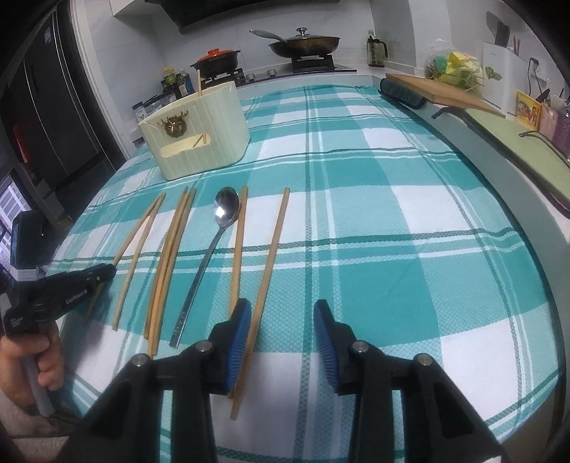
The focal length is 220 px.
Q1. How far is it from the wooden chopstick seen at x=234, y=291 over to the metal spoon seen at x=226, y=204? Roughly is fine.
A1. about 0.10 meters

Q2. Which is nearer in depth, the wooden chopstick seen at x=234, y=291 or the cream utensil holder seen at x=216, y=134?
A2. the wooden chopstick

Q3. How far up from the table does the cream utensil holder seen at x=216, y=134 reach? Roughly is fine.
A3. about 0.12 meters

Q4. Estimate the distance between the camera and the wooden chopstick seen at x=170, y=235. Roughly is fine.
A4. about 0.24 meters

